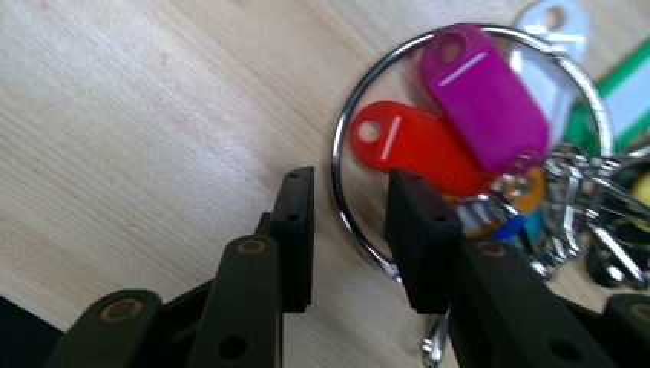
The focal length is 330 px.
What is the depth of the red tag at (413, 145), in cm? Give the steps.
Actual size ≈ 4.4 cm
Opposite edges: (353, 124), (482, 169)
Size in pixels = √((482 - 353)² + (169 - 124)²) = 137 px
Depth = focal length × actual size / size in pixels = 330 × 4.4 / 137 = 10.6 cm
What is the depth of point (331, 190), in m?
0.11
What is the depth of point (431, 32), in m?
0.10
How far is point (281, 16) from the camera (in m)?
0.10
